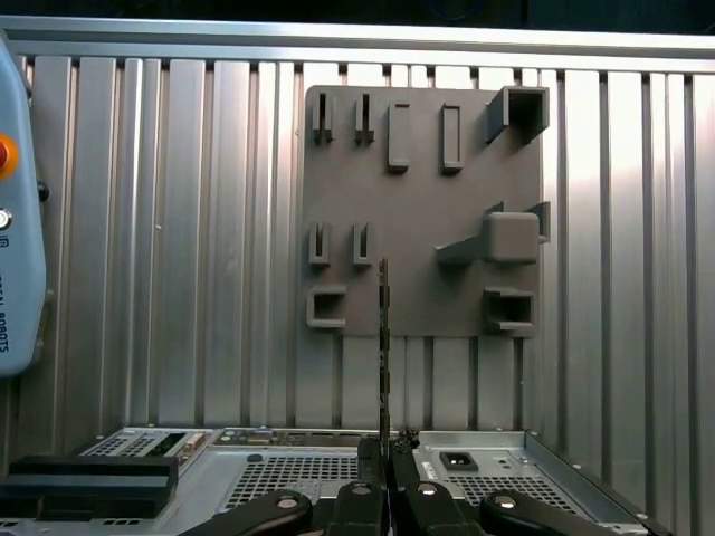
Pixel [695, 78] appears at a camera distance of 40.0 cm.
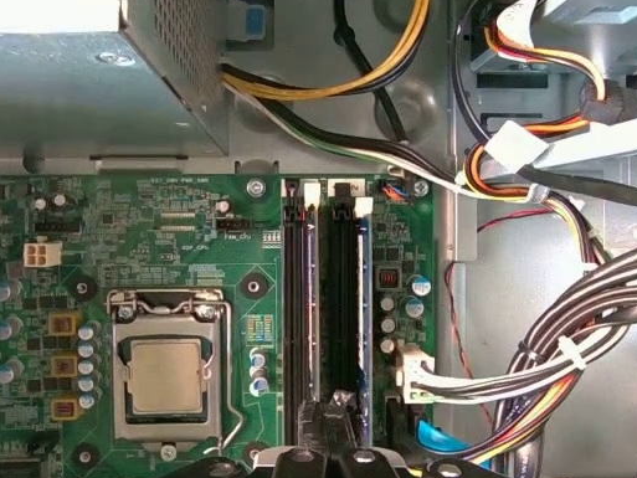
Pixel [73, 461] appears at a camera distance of 21.2 cm.
